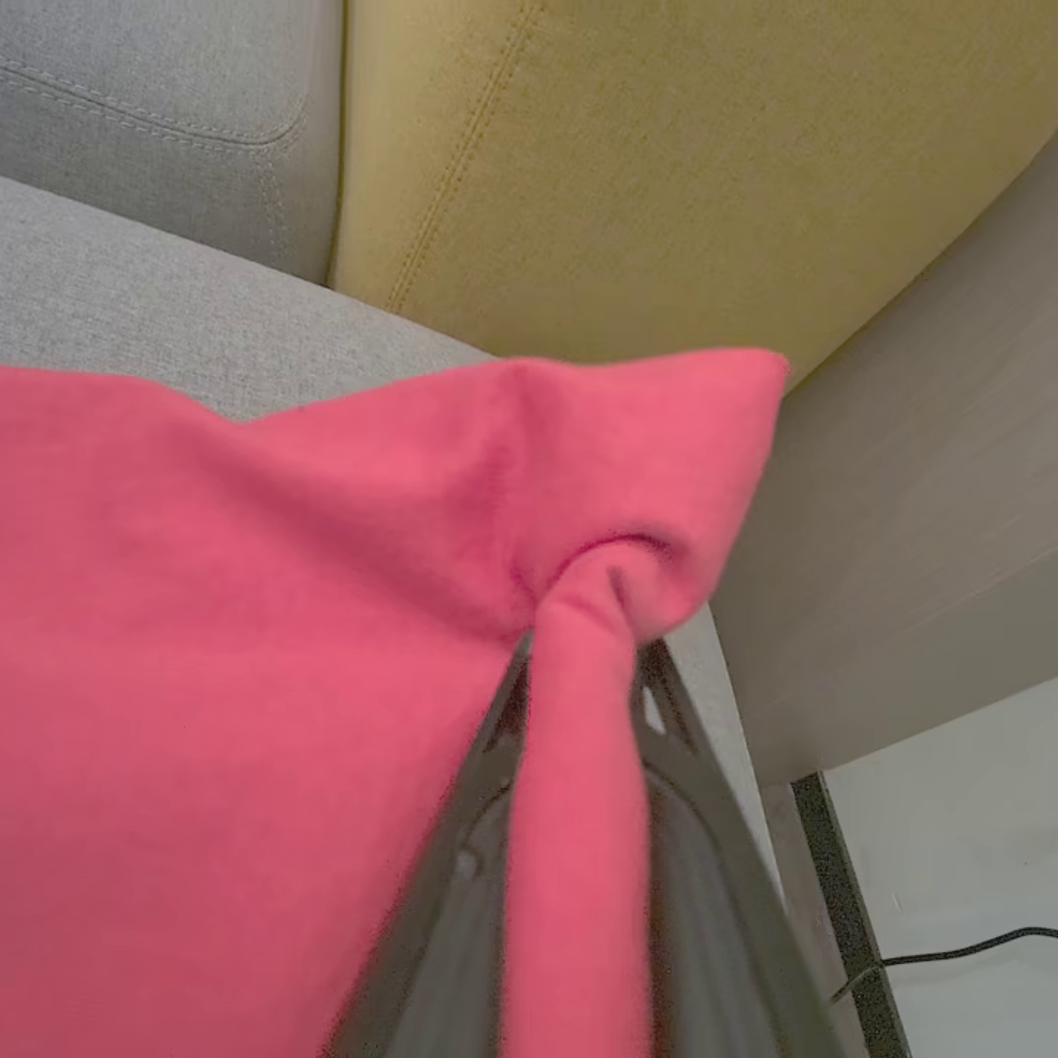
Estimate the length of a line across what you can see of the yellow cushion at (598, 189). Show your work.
Real span ≈ 36.7 cm
Opposite edges: (343, 189), (1001, 189)
Span in pixels = 1001 - 343 = 658 px
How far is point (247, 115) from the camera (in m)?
0.39
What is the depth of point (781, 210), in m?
0.37
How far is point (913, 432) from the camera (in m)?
0.44
